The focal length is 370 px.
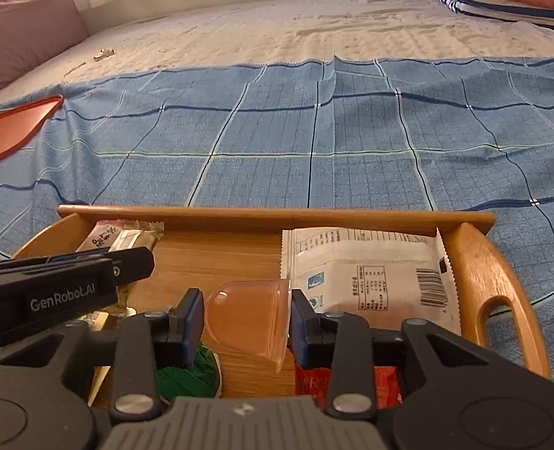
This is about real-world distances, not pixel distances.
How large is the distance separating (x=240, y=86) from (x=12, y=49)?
1107 mm

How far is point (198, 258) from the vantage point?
0.268 m

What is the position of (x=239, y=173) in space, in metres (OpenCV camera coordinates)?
(-0.037, -0.050, 0.364)

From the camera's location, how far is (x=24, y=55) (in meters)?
1.059

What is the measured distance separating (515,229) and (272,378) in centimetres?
22.4

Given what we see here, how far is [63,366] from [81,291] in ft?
0.213

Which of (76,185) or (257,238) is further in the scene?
(76,185)

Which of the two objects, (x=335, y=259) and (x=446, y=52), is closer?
(x=335, y=259)

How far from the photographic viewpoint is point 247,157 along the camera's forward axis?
1.260 feet

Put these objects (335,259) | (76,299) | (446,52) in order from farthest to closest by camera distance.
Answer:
(446,52) → (335,259) → (76,299)

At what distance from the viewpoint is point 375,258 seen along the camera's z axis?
216 mm

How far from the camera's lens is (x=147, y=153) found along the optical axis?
41.6 centimetres

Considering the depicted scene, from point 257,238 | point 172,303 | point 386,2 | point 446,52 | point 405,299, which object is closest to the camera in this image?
point 405,299

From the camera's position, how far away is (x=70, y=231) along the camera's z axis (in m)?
0.288

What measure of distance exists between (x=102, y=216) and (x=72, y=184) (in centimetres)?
10.9

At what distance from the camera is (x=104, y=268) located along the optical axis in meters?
0.135

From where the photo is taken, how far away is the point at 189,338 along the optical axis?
0.309ft

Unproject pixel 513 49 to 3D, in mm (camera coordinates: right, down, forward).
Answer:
(538, -378, 643)

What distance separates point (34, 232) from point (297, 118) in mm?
320

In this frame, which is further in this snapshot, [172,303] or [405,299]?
[172,303]

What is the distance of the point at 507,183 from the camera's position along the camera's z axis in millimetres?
301

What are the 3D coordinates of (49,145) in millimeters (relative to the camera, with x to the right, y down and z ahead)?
(-327, -113, 460)

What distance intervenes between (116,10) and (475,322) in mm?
1721
